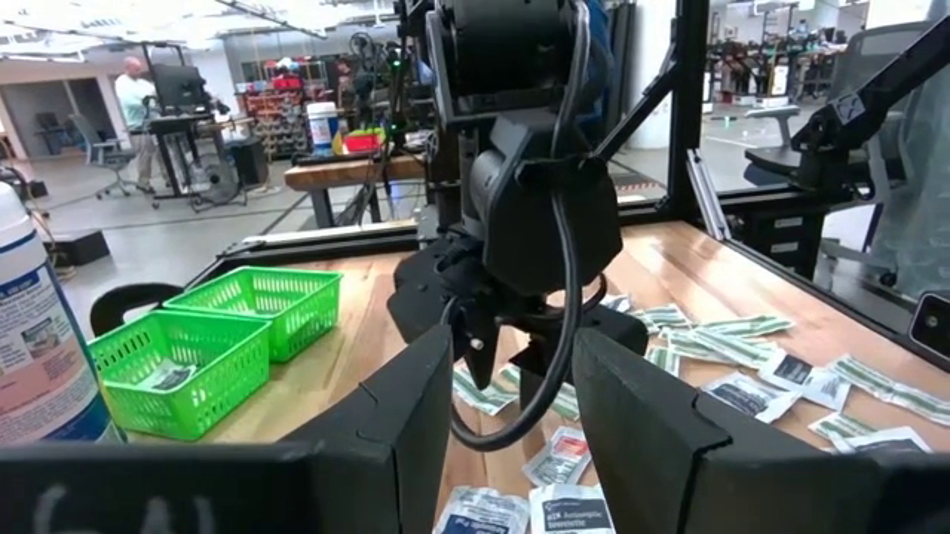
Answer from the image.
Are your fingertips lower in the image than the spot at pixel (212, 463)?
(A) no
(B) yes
A
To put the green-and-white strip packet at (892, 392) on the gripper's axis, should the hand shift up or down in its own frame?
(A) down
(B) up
A
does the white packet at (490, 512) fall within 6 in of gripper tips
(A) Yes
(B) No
B
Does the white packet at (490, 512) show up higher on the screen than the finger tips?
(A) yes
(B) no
B
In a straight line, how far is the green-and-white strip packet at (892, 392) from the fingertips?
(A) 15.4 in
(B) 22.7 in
A
